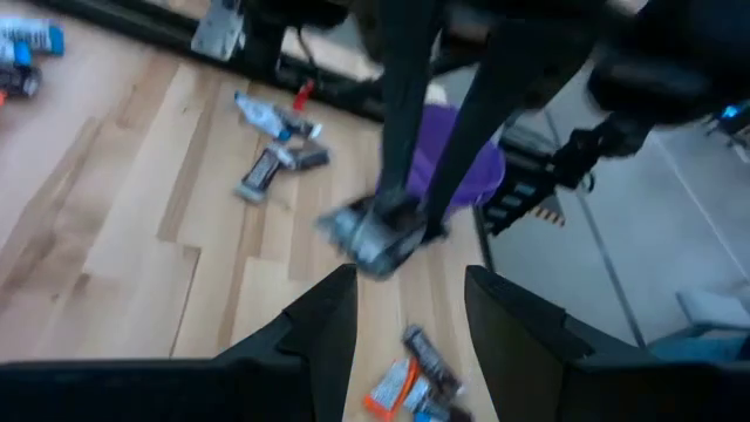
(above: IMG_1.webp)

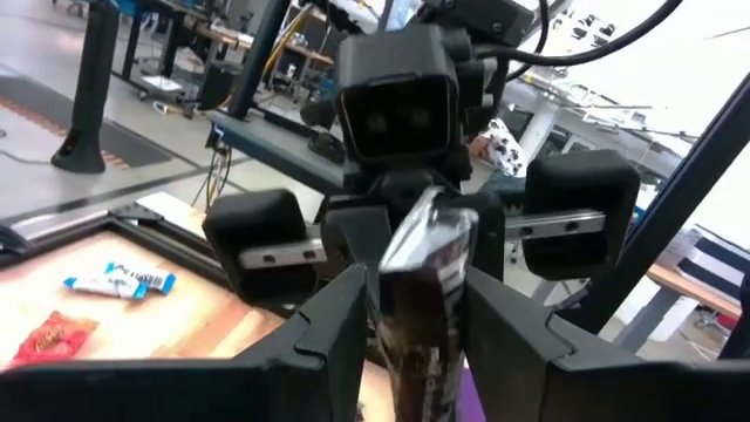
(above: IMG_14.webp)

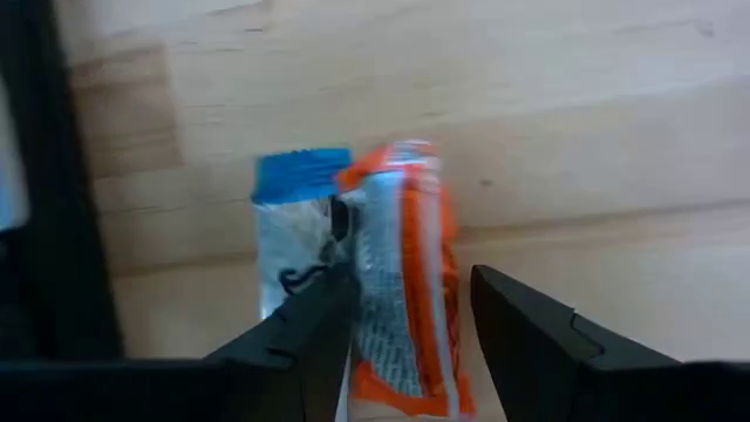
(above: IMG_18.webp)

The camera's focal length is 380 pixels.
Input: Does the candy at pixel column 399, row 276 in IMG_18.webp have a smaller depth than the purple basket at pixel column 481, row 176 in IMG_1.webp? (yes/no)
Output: Yes.
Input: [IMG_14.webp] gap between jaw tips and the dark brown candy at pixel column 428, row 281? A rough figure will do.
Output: 1 in.
